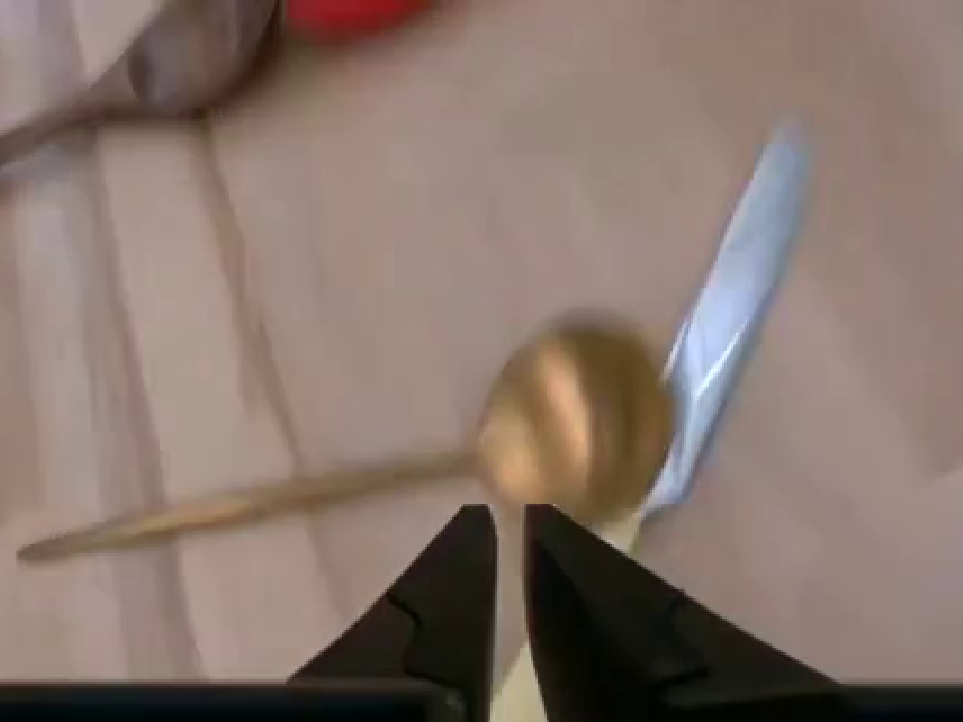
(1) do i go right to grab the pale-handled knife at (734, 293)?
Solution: Yes.
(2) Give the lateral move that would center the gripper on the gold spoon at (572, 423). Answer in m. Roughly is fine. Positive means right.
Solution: 0.02
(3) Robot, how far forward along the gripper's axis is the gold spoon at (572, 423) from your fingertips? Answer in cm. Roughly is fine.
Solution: 6
